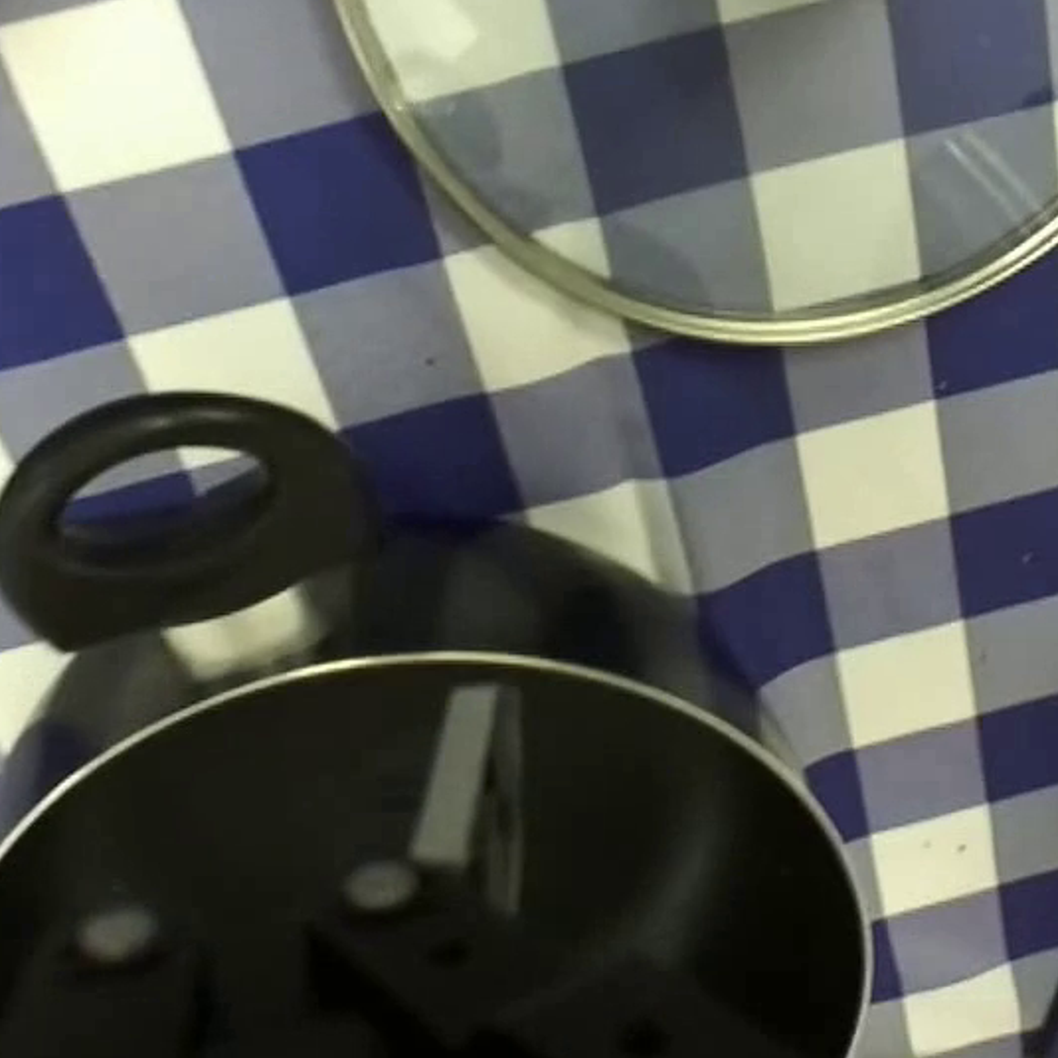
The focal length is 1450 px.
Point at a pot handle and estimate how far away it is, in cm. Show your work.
Location: (93, 588)
Edges: (150, 395), (198, 619)
Size in the image = √((198 − 150)² + (619 − 395)²) = 229 px
Real size ≈ 5.7 cm
Distance = focal length × real size / size in the image = 1450 × 5.7 / 229 = 36.1 cm
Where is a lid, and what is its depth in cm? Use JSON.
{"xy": [780, 88], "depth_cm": 38.1}
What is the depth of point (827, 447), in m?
0.43
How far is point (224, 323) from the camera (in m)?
0.39
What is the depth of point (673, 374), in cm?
41.3
